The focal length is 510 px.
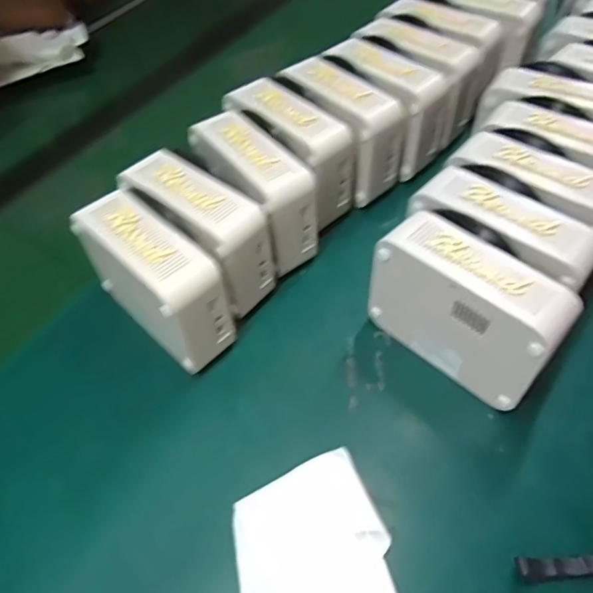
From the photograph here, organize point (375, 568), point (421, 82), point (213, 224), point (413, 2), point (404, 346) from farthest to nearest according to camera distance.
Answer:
1. point (413, 2)
2. point (421, 82)
3. point (404, 346)
4. point (213, 224)
5. point (375, 568)

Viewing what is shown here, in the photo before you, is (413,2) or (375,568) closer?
(375,568)

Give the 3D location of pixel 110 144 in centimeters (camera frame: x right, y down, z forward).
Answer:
(-22.4, -18.2, 60.8)

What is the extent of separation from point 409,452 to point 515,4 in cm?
47.0

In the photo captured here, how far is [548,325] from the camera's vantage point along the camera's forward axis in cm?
29.4

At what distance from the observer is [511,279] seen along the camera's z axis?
0.31m

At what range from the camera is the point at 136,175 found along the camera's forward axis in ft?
1.28

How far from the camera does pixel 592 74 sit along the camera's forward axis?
43.8cm

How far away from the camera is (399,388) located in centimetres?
37.8

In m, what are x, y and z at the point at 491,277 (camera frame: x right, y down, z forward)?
(0.120, -0.012, 0.312)

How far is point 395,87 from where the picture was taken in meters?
0.44

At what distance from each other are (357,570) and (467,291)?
0.18 meters

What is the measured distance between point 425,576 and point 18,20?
0.79 m

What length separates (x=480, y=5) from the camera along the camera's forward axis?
0.53 m

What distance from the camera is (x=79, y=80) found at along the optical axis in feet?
2.34

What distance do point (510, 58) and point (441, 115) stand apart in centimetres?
12.1

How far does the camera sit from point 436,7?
52.5 cm

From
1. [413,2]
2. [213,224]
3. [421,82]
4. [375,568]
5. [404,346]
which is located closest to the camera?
[375,568]

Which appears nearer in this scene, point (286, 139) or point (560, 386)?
point (560, 386)

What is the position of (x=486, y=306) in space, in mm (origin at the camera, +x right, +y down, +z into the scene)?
(115, 6, 307)

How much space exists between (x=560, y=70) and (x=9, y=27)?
0.67 meters

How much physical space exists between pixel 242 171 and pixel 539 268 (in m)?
0.22
